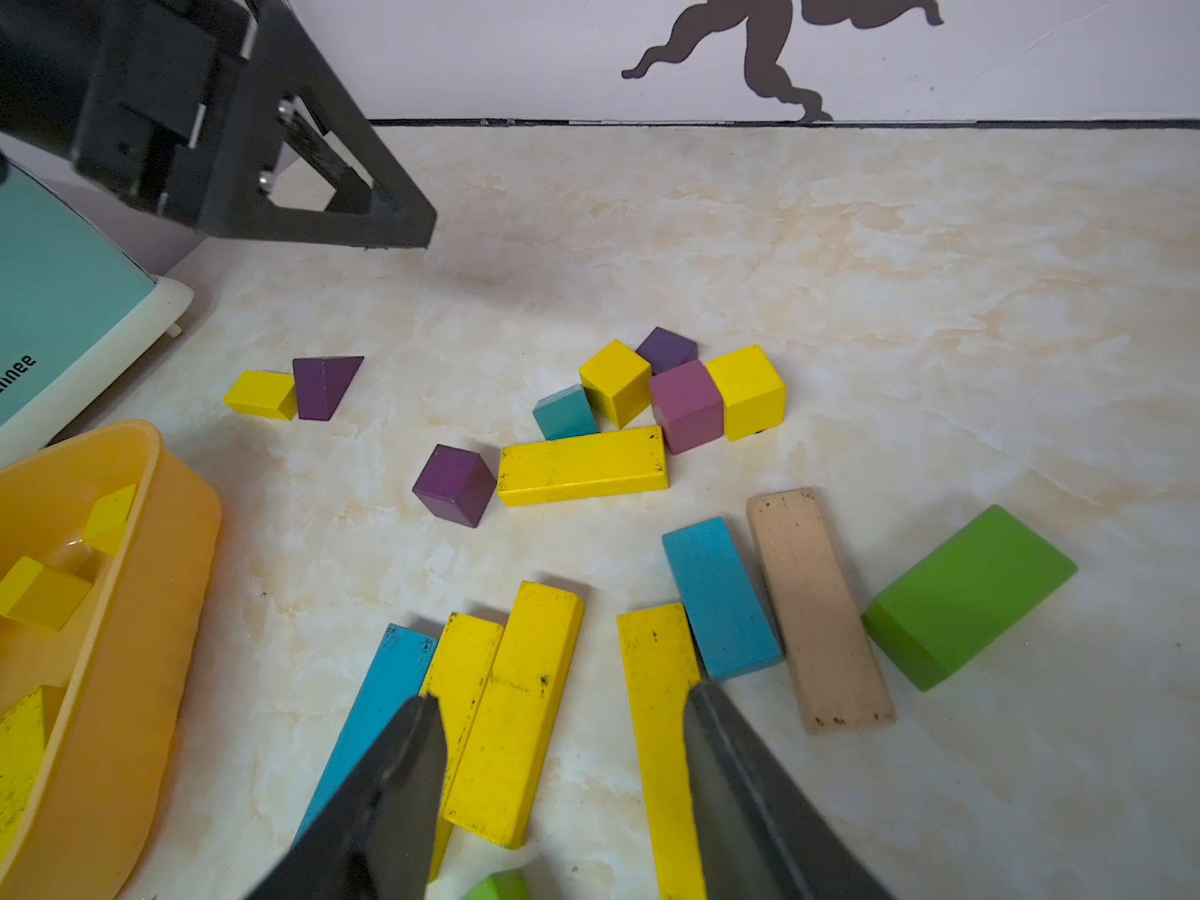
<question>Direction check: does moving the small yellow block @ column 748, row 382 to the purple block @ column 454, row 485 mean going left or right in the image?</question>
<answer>left</answer>
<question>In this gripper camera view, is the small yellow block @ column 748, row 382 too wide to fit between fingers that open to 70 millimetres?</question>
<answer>no</answer>
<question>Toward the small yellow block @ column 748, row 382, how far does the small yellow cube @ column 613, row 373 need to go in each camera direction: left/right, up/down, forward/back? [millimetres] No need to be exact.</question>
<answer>right 65 millimetres / down 8 millimetres / back 27 millimetres</answer>
